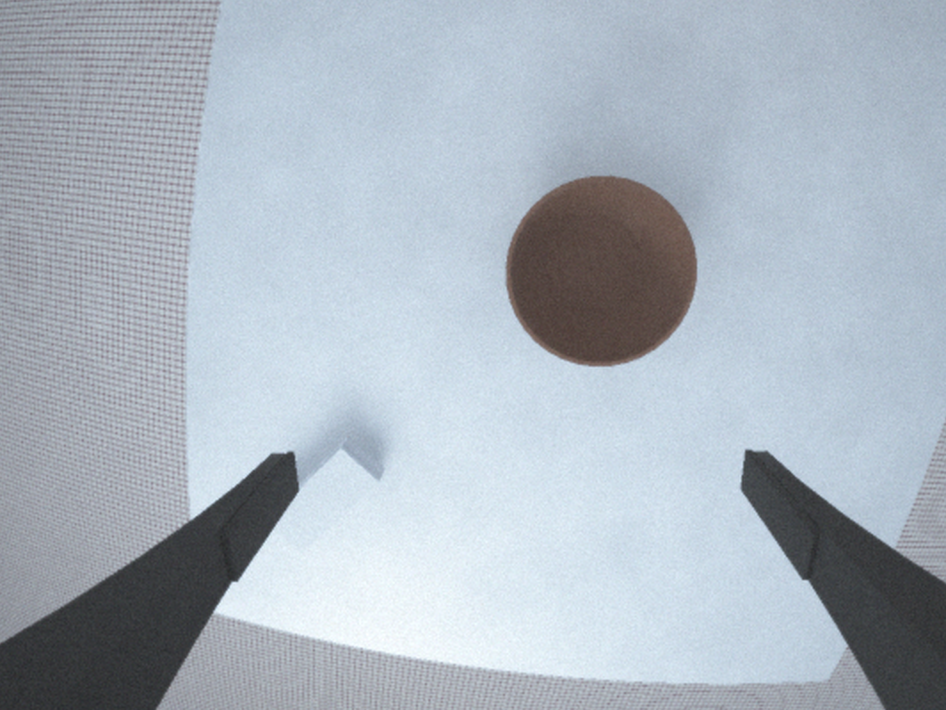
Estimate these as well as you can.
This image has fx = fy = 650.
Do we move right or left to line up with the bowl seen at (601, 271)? For the bowl seen at (601, 271), it's right.
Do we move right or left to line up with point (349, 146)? For point (349, 146), it's left.
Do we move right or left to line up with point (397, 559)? For point (397, 559), it's left.
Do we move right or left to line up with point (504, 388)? For point (504, 388), it's left.
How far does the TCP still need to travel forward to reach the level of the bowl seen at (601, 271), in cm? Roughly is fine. Roughly 30 cm ahead of the tips.
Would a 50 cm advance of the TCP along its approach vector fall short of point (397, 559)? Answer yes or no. No
